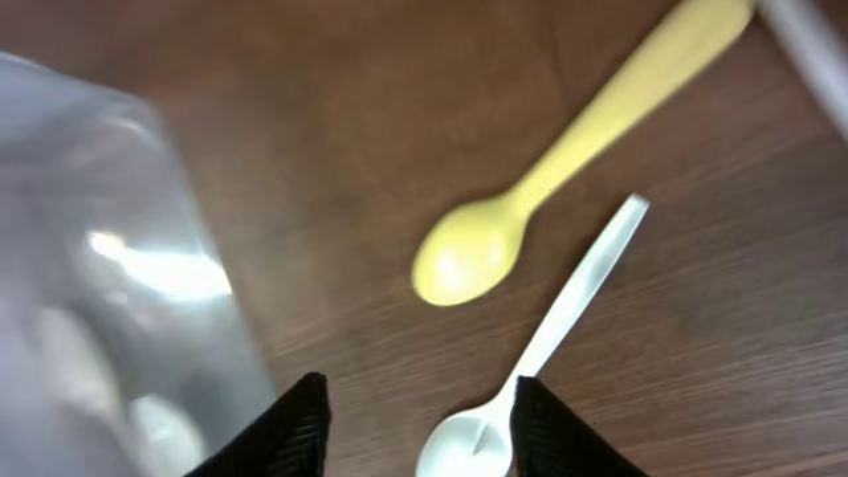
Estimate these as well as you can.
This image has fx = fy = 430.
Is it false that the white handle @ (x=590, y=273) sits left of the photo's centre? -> yes
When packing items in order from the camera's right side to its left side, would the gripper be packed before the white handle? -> no
